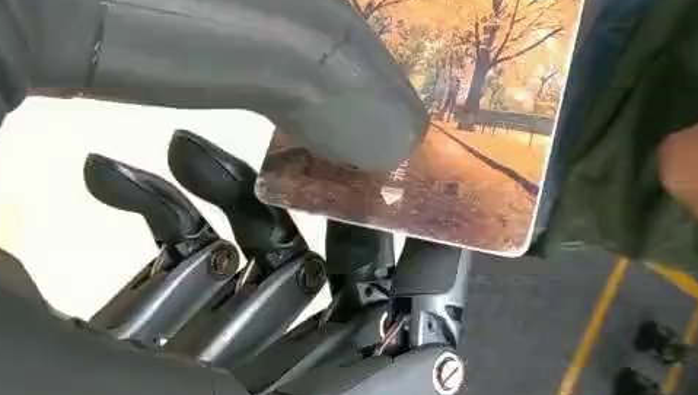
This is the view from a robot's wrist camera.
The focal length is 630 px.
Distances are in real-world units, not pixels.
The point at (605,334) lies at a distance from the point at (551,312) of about 0.23 m.
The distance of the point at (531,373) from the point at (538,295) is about 0.21 m.
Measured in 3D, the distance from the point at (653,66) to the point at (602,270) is 1.09 m.
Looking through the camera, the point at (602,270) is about 1.60 m away.
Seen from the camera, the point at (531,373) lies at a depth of 1.55 m.
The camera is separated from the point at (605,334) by 1.64 m.
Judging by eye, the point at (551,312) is 1.54 m from the camera.
